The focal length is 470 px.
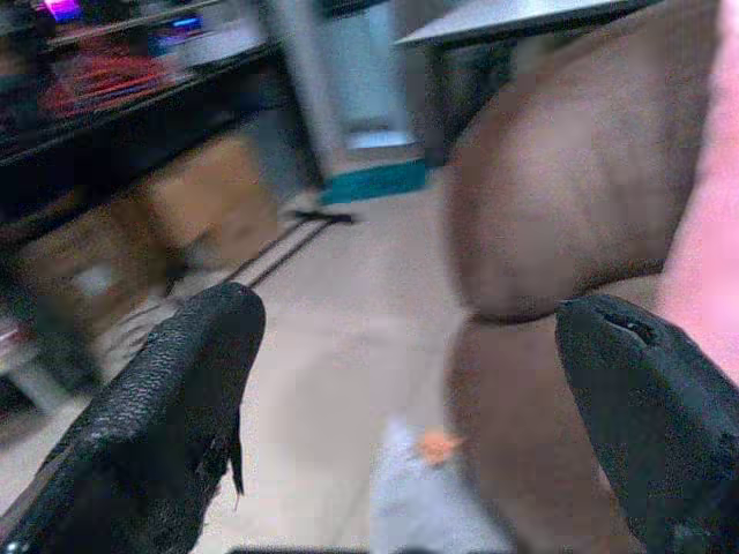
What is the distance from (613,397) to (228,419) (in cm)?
6.8

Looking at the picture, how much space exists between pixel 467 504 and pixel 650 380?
19.25 inches

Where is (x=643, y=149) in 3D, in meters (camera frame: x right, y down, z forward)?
(0.368, -0.174, 0.642)

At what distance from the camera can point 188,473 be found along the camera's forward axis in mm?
69

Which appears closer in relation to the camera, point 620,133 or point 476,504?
point 476,504

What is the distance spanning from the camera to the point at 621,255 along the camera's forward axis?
0.693 m

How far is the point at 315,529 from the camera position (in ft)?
2.932

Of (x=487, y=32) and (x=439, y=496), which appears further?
(x=487, y=32)

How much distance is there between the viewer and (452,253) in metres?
0.648

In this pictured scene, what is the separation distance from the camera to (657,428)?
0.231ft

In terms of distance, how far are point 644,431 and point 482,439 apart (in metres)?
0.515

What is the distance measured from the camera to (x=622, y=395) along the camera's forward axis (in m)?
0.079

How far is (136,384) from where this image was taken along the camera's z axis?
63 mm

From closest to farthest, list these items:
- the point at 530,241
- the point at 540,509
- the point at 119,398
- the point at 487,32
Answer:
the point at 119,398
the point at 540,509
the point at 530,241
the point at 487,32

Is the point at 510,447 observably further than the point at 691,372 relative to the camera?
Yes

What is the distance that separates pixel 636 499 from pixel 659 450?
1.2cm

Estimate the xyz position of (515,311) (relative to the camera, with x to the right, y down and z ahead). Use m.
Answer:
(0.197, 0.049, 0.662)

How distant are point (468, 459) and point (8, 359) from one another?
126.7cm

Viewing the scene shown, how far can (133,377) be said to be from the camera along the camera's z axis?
6.4cm

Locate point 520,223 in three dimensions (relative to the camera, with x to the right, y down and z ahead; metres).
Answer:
(0.189, -0.069, 0.616)

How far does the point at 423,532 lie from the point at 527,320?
1.072 ft

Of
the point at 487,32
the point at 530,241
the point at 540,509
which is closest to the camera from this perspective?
the point at 540,509

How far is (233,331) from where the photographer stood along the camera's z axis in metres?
0.083
